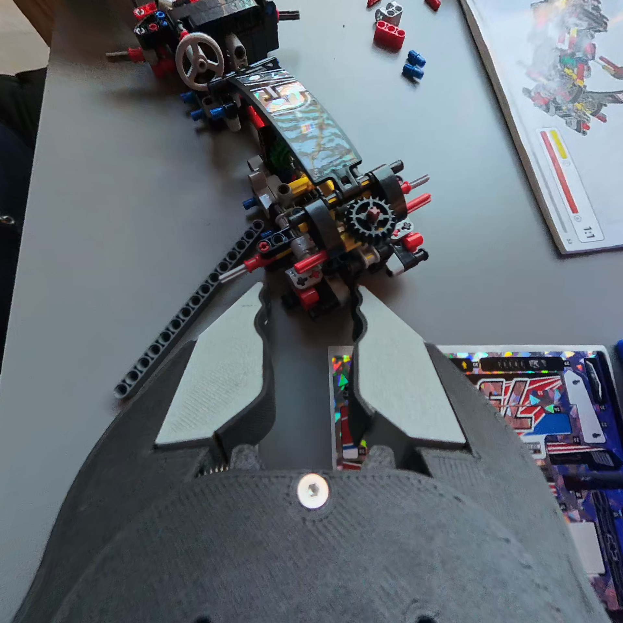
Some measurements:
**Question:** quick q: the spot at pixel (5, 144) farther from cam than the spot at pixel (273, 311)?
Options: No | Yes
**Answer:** Yes

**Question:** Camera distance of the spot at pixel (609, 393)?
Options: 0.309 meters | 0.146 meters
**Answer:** 0.146 meters

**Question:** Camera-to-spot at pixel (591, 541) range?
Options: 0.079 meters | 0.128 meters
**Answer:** 0.128 meters

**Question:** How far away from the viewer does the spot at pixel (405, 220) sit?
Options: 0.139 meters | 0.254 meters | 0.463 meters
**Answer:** 0.139 meters

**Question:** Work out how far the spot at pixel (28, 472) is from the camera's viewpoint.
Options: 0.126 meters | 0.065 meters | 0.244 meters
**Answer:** 0.126 meters

